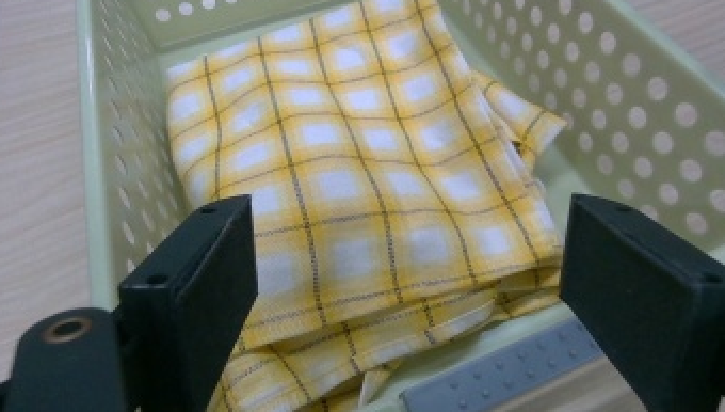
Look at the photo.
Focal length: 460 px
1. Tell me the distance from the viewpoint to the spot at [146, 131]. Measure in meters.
Maybe 0.214 meters.
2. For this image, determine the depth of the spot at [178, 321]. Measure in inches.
2.6 inches from the camera.
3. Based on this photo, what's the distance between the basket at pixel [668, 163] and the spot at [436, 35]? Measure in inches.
It's about 4.8 inches.
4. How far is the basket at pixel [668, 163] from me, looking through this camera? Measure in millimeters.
Around 179 millimeters.
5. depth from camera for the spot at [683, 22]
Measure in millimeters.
The camera is 299 millimeters from the spot at [683, 22].
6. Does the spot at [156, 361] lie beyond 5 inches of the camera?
no
